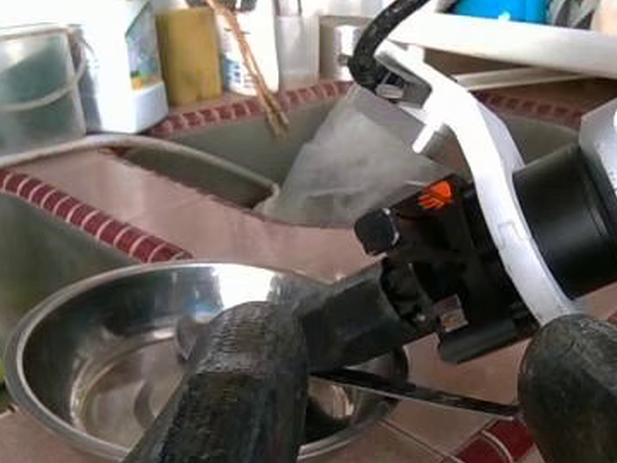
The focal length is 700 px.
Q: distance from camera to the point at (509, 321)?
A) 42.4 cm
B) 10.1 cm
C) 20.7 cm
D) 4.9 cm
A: C
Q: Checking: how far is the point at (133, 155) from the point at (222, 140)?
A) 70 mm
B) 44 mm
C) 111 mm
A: C
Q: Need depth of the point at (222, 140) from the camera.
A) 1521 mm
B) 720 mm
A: B
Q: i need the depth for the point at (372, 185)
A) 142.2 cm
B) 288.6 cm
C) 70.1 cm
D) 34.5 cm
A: C
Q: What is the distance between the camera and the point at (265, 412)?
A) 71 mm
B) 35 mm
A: A
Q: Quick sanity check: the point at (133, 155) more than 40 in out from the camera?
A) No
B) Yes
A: A
